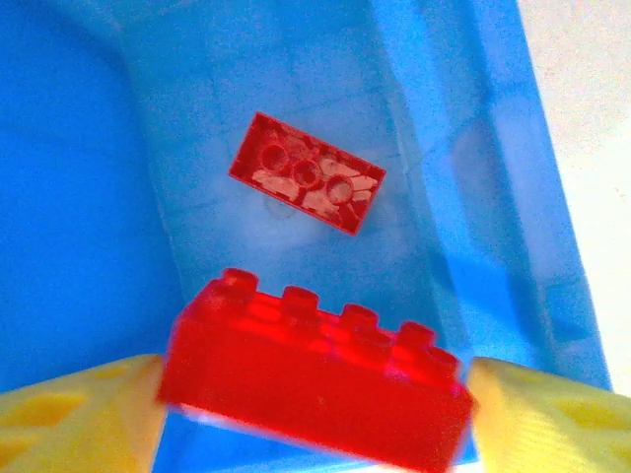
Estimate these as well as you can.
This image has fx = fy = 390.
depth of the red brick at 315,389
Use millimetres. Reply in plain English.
The distance from the camera to the red brick at 315,389 is 79 millimetres.
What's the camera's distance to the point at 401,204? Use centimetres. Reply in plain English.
In this image, the depth of the point at 401,204 is roughly 18.9 centimetres.
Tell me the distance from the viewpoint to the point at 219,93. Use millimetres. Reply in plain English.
In camera coordinates, the point at 219,93 has a depth of 197 millimetres.
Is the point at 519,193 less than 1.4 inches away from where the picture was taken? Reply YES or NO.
NO.
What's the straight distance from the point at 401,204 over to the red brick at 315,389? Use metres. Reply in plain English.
The distance separating the point at 401,204 and the red brick at 315,389 is roughly 0.127 metres.
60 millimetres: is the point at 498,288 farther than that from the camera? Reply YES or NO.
YES.
